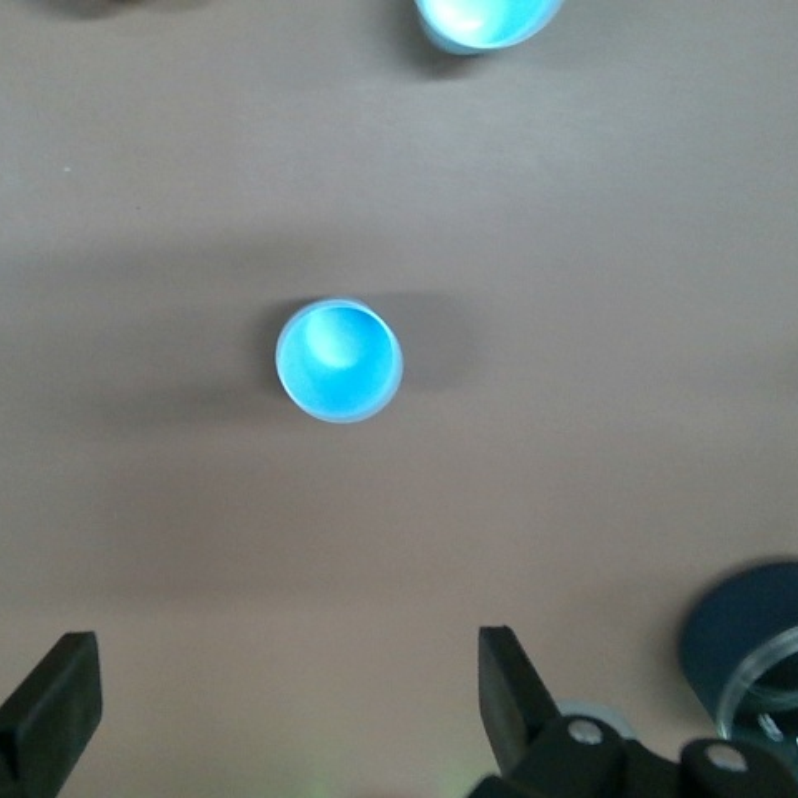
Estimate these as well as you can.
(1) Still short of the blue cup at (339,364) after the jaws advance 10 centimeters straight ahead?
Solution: Yes.
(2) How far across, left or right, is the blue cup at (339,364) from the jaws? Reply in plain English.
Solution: It comes to 1.7 centimeters right.
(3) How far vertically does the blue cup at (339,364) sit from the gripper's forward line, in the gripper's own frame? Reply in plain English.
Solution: About 5.2 centimeters up.
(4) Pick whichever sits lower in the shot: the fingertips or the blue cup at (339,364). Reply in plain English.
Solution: The fingertips are lower in the shot.
